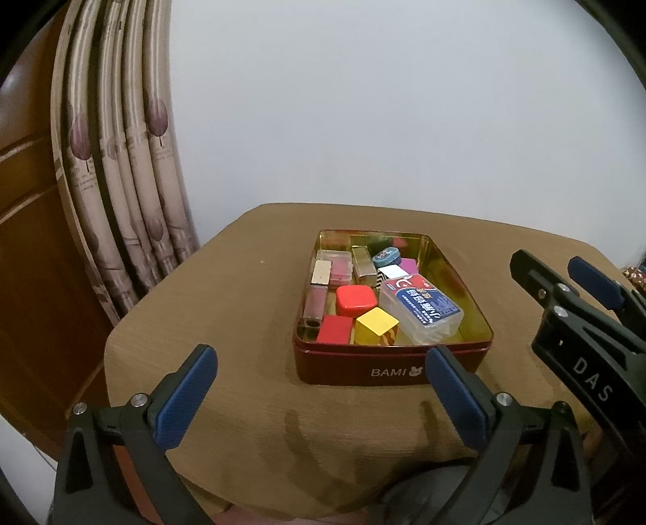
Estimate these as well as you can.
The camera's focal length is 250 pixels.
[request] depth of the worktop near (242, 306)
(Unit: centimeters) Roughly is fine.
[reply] 31 cm or so.
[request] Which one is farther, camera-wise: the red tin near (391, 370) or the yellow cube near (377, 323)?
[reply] The yellow cube.
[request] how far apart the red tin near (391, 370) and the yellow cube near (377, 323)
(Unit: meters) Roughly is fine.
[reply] About 0.05 m apart.
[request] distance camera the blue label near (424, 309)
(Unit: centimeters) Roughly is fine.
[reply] 23 cm.
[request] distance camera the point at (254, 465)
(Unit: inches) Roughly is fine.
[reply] 6 in from the camera.
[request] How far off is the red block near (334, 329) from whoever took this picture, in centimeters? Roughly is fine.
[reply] I'd say 24 cm.
